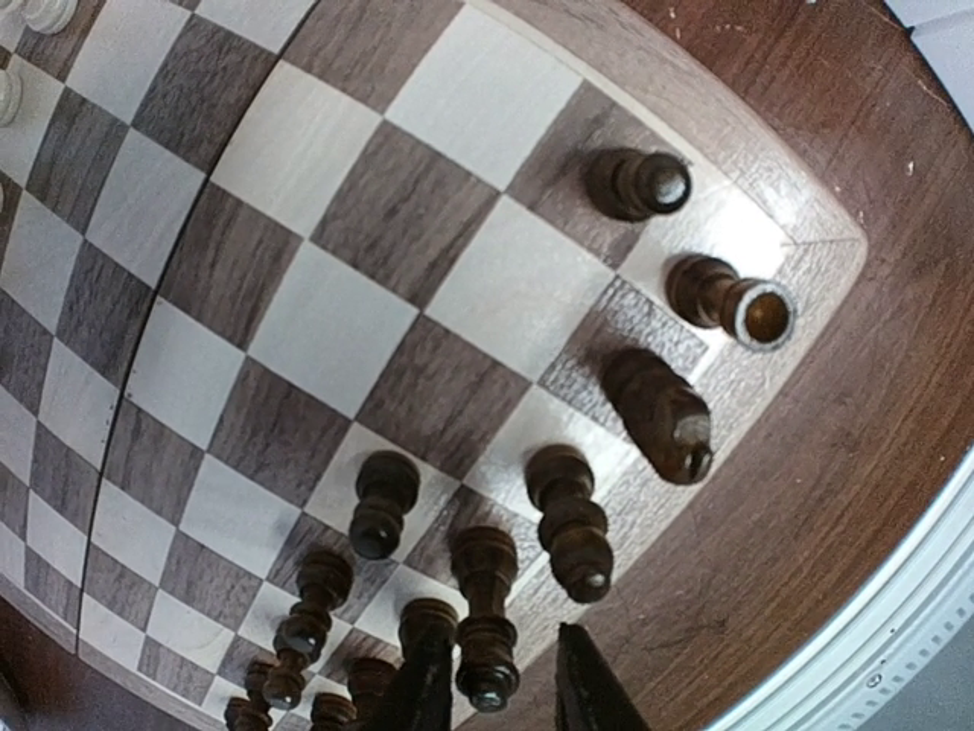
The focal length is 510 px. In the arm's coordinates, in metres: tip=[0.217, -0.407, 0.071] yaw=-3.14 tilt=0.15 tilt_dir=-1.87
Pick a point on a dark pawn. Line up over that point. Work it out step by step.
Dark pawn: at (387, 486)
Where the gripper would land: (505, 635)
Gap right in the image ~ -0.026 m
Gap up in the image ~ 0.024 m
Image right, in the arm's axes = (cos(yaw), sin(yaw)) = (cos(-3.14), sin(-3.14)) = (-1.000, -0.002)
Image up, in the arm's axes = (-sin(yaw), cos(yaw)) = (0.002, -1.000)
Move = gap right * image right + gap up * image up = -0.026 * (-1.000, -0.002) + 0.024 * (0.002, -1.000) = (0.026, -0.024) m
Target = tip + move = (0.217, -0.407) + (0.026, -0.024) = (0.243, -0.431) m
Length of the move = sqrt(0.026**2 + (-0.024)**2) = 0.035 m
Lined up before the move (within 0.02 m)? 0.035 >= 0.02, so no
